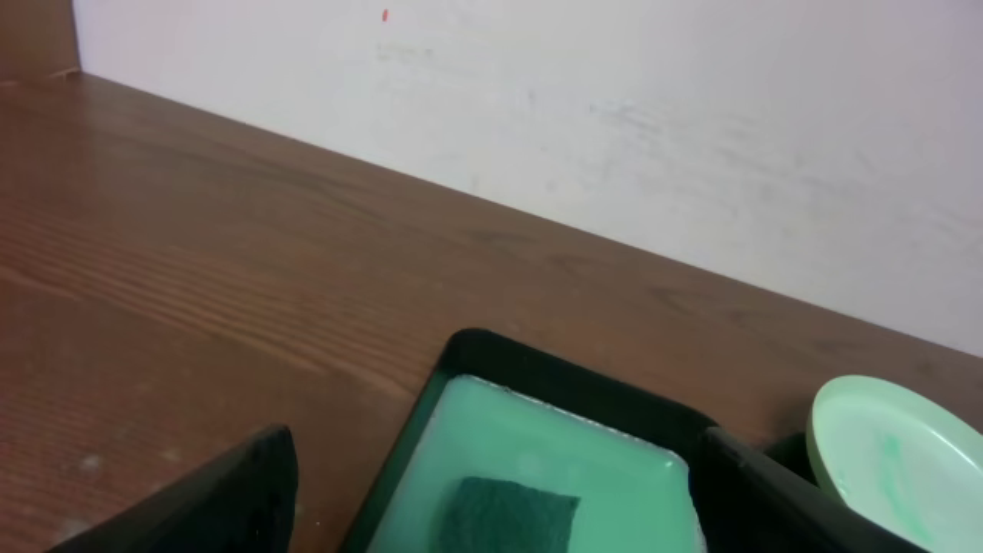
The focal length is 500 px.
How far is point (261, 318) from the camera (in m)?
0.335
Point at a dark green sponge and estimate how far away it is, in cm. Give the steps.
Pixel: (507, 516)
Opposite edges: (446, 514), (573, 514)
Size in the image = 573 − 446 = 127 px
True size ≈ 6.2 cm
Depth = focal length × true size ÷ size in the image = 500 × 6.2 ÷ 127 = 24.4 cm
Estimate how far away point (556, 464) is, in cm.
29.5
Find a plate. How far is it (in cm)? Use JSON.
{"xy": [896, 452], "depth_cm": 36.8}
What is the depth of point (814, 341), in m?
0.548
